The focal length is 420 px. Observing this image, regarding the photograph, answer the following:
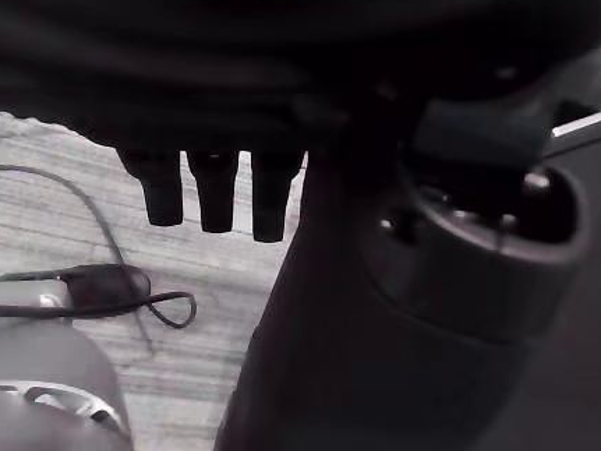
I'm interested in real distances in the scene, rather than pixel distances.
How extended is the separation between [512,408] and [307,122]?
43.8 centimetres

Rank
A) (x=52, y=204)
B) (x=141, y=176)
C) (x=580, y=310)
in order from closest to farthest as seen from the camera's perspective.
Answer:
(x=141, y=176) → (x=580, y=310) → (x=52, y=204)

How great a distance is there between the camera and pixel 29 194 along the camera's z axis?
550mm

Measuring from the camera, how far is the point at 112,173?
1.959 feet

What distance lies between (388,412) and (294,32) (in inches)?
2.39

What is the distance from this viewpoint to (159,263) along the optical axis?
620 millimetres

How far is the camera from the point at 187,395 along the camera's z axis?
24.76 inches

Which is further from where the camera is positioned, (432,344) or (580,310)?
(580,310)

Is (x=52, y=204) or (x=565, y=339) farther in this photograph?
(x=52, y=204)

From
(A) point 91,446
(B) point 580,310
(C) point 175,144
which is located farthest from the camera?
(B) point 580,310

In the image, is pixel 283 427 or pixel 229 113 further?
pixel 283 427

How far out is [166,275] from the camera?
623mm

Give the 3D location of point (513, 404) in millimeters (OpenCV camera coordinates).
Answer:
(195, 164, 409)

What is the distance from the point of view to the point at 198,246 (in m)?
0.646

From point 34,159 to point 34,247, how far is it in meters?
0.122

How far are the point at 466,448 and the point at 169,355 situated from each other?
0.609 metres

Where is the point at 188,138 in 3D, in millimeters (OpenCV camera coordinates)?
(-18, -14, 67)

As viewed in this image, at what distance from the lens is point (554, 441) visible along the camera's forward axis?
1.210 ft

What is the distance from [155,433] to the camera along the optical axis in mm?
608

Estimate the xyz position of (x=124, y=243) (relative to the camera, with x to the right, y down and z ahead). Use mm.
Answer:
(-259, 27, 601)

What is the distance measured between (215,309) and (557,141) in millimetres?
489

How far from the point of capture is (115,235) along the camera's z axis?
595 millimetres
